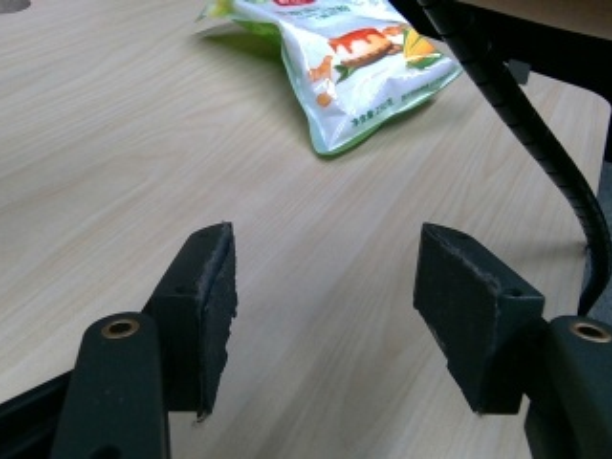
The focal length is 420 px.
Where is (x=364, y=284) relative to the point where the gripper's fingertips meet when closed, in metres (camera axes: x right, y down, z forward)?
(0.023, 0.019, 0.091)

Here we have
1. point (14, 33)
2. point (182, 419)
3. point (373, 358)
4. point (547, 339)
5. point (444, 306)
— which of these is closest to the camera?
point (547, 339)

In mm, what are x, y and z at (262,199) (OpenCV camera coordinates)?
(-25, -17, 236)

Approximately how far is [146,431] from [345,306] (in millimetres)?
150

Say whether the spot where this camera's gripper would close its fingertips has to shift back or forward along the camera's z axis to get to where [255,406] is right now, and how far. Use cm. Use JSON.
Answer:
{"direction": "forward", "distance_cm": 4.4}

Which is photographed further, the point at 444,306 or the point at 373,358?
the point at 373,358

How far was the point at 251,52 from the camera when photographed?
0.361 metres

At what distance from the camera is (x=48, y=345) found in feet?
0.537

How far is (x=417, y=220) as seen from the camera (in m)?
0.241

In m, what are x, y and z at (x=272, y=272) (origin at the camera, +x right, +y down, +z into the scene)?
(-0.016, 0.021, 0.202)

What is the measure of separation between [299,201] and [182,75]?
16.2 centimetres

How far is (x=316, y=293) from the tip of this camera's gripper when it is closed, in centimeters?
8.7

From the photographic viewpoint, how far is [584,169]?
299mm

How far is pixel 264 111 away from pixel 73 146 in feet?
0.421

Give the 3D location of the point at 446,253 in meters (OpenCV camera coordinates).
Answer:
(0.030, 0.005, 0.090)

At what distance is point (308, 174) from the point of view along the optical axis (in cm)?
25.6

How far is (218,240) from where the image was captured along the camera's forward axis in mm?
95

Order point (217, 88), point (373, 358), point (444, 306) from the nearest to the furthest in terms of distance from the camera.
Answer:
1. point (444, 306)
2. point (373, 358)
3. point (217, 88)

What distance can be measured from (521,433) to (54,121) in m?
0.306

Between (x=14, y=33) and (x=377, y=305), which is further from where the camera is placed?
(x=14, y=33)

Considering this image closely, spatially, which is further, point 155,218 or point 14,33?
point 14,33

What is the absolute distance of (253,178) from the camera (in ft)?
0.814

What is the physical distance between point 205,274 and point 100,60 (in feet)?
1.041

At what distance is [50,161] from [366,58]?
20.9cm

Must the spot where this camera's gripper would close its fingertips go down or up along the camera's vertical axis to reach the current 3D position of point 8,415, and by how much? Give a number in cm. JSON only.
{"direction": "down", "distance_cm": 2.0}

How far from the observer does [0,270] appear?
18.3cm

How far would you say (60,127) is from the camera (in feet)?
0.852
